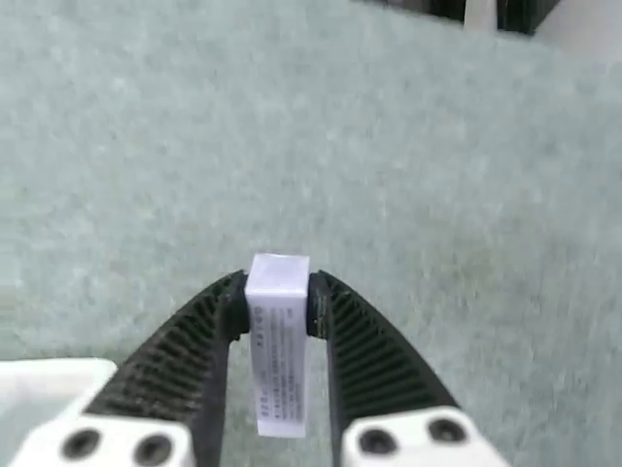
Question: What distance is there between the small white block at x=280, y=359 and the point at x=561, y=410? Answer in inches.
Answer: I'd say 9.0 in.

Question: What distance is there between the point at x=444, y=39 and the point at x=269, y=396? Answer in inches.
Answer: I'd say 12.2 in.

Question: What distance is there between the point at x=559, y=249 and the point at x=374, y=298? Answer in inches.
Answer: I'd say 5.3 in.

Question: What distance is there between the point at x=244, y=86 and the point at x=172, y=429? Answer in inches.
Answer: I'd say 11.2 in.

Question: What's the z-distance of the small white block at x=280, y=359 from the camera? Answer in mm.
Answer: It's about 137 mm away.

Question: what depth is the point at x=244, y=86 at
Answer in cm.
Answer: I'd say 32.2 cm.

